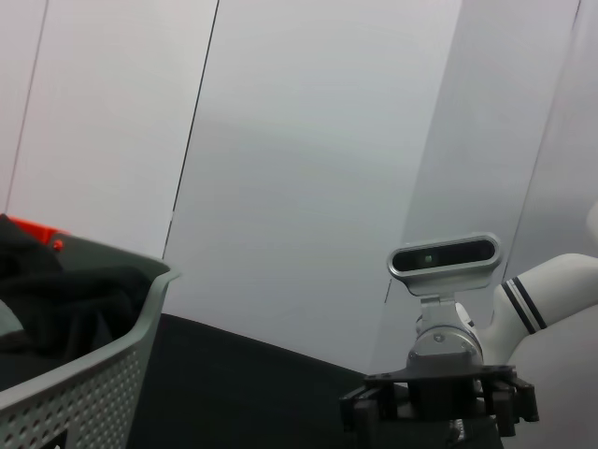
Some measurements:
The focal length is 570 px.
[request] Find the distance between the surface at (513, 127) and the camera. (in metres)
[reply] 0.909 m.
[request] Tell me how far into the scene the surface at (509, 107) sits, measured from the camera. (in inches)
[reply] 35.7 in.
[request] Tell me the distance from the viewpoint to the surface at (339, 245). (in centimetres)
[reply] 95.3 cm.
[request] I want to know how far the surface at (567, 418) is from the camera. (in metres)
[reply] 0.931 m.
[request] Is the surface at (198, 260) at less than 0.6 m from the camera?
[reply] No.
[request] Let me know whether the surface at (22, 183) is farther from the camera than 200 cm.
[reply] No.
